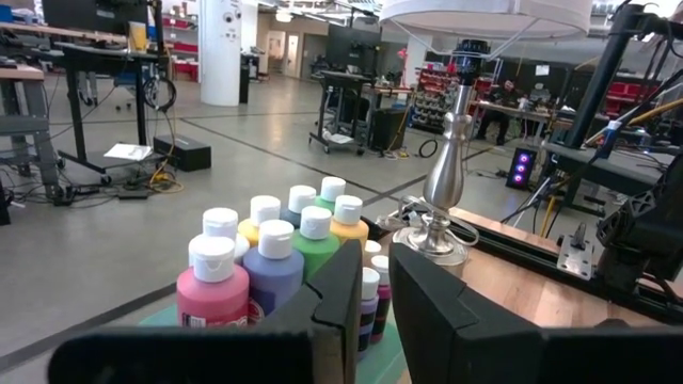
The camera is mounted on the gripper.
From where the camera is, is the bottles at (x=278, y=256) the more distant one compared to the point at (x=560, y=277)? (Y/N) N
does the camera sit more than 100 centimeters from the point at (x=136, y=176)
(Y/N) Y
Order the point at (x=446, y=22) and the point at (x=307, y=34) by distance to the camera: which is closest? point at (x=446, y=22)
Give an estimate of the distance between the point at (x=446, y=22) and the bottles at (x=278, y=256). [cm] 33
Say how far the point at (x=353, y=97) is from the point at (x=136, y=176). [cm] 265
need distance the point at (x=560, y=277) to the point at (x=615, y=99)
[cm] 476
